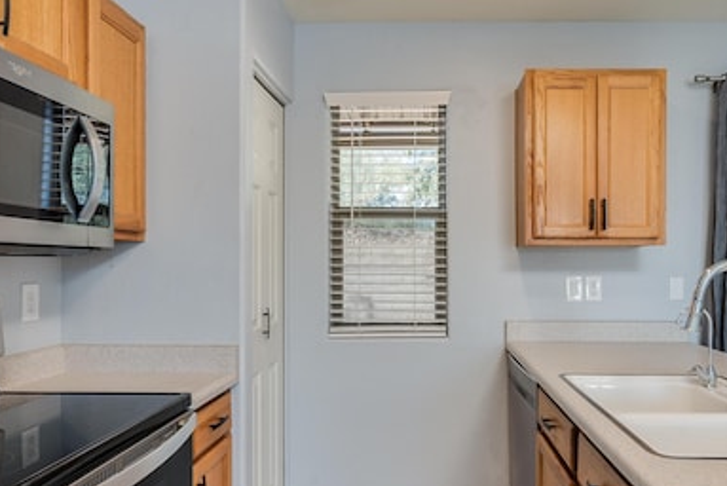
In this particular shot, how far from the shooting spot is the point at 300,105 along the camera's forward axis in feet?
9.72

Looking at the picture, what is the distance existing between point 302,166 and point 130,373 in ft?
4.18

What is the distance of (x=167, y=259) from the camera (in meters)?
2.22

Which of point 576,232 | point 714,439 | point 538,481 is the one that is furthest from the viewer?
point 576,232

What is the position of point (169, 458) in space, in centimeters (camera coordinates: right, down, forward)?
(-51, 58, 157)

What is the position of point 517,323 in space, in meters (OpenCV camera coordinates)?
(0.77, 0.40, 2.75)

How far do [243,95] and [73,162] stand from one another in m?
0.73

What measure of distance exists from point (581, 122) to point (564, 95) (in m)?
0.14

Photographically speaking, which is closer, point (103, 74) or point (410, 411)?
point (103, 74)

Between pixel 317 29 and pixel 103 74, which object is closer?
pixel 103 74

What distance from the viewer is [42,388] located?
197 centimetres

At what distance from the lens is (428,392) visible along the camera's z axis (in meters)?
2.81

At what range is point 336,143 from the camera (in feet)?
9.72

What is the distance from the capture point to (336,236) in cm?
293

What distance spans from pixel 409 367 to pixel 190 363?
1099 mm

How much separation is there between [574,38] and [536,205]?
953 mm

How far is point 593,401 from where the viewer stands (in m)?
1.51

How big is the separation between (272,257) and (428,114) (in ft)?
3.42

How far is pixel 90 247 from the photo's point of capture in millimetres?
1755

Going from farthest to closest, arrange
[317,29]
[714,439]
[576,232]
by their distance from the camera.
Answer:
[317,29]
[576,232]
[714,439]

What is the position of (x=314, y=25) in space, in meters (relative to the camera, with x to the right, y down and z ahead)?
(-0.23, -1.07, 2.98)

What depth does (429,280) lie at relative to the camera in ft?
9.41
